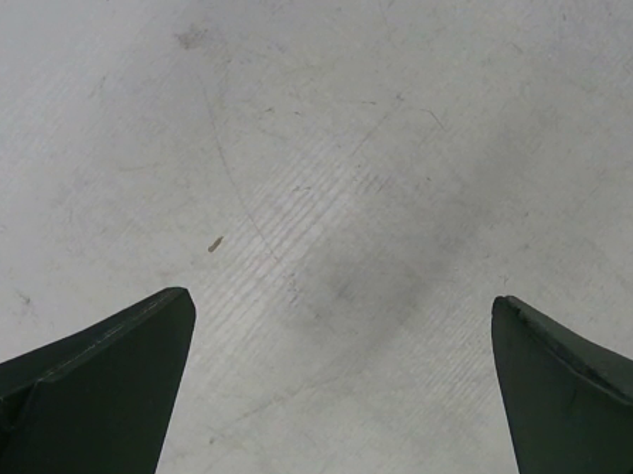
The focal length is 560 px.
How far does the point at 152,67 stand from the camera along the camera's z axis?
13.96 inches

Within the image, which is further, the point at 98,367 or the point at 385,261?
the point at 385,261

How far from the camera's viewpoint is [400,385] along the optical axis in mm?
345

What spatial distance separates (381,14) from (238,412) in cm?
26.4

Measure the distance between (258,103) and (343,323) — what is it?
14.6 cm

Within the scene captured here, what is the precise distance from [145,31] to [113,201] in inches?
4.24

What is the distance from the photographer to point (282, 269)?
0.350 metres

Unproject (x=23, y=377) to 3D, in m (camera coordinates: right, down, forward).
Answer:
(-0.046, 0.022, 0.090)

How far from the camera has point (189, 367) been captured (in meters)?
0.354

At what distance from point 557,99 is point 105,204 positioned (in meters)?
0.290

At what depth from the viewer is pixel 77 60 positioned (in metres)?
0.358

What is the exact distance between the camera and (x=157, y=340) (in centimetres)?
13.0

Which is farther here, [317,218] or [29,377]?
[317,218]

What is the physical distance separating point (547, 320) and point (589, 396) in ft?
0.108

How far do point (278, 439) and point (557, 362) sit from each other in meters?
0.284

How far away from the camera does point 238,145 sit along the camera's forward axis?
13.83 inches

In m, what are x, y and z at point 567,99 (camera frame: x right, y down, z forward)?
(0.157, -0.086, 0.337)

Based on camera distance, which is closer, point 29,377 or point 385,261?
point 29,377

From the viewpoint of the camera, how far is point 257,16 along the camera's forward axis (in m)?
0.350

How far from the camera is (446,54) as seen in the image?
1.123ft

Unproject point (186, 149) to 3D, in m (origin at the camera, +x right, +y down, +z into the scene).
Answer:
(-0.080, -0.054, 0.353)
